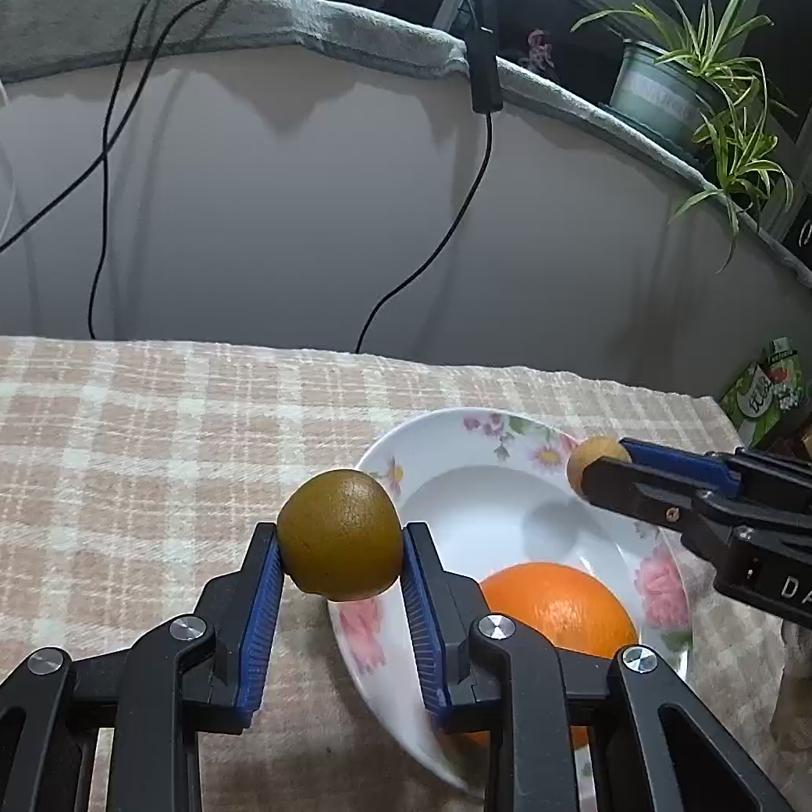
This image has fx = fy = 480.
Input: Which direction should the large orange near (559, 610) be pushed, away from the camera or toward the camera, so it ends up the same distance from the lens as the potted plant near (664, 83)?
Output: away from the camera
Input: In a nearest-first ordering of the potted plant near (664, 83) and the large orange near (559, 610) by distance from the camera, would placing the large orange near (559, 610) second be correct or wrong?
Output: wrong
